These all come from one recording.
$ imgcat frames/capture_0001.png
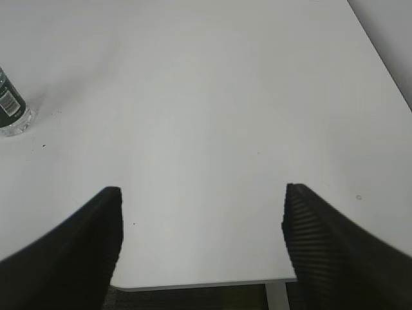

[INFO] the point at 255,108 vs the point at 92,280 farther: The point at 255,108.
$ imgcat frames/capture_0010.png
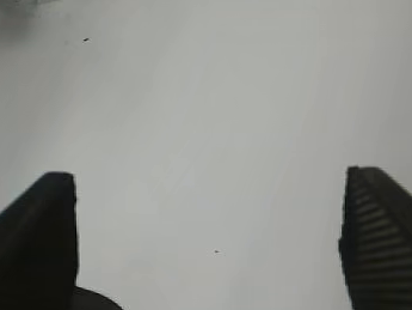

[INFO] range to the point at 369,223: 10.5 cm.
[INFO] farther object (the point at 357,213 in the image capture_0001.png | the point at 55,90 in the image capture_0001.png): The point at 55,90 in the image capture_0001.png.
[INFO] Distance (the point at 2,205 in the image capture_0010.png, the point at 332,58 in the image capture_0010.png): 24.7 cm.
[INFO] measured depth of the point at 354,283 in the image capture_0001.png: 7.0 cm.
